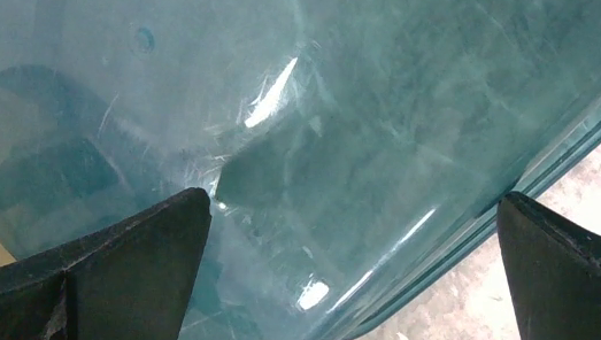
Q1. Which object has the greater depth, the surface at (502, 186) or the surface at (107, 238)?
A1. surface at (502, 186)

Q2. closer one? the surface at (28, 89) / the surface at (161, 248)
A2. surface at (161, 248)

Q3. Is the surface at (362, 314) in excess of 10 cm from the lens? Reply YES or NO.
A3. YES.

Q4. What is the depth value of the surface at (336, 136)? Give it in cm. Digits only.
A4. 23.0

Q5. depth of the surface at (593, 92)
Give it in cm. Digits only.
A5. 16.3

